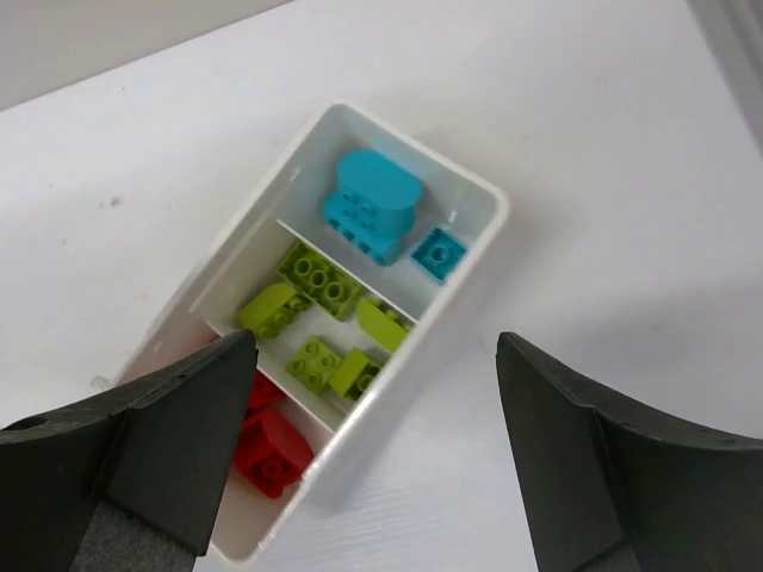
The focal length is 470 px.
Quick check: width of the green brick near [318, 280]? Give it in millimetres.

31 mm

